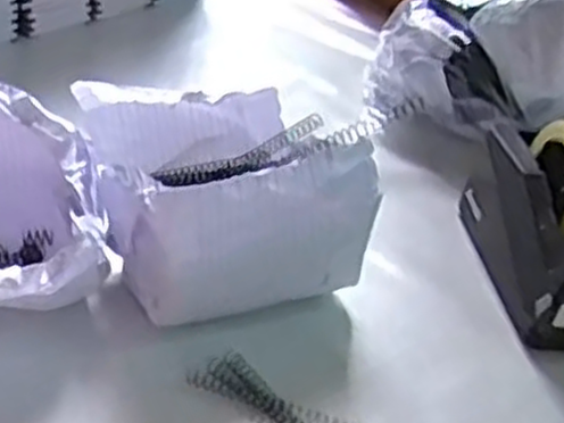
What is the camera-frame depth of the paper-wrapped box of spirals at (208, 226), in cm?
69.4
